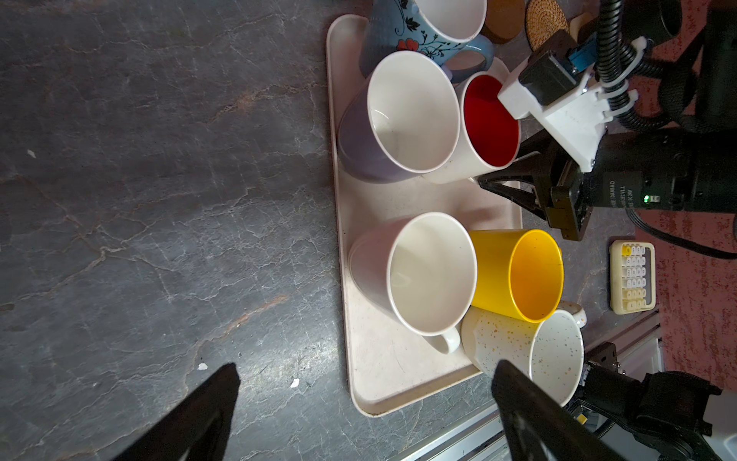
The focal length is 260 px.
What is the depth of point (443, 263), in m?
0.226
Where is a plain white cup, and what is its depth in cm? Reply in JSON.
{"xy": [420, 239], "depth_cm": 23.4}
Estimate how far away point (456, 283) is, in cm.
21.1
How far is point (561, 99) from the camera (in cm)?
17.9
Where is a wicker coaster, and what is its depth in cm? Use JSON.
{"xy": [546, 16], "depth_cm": 41.3}
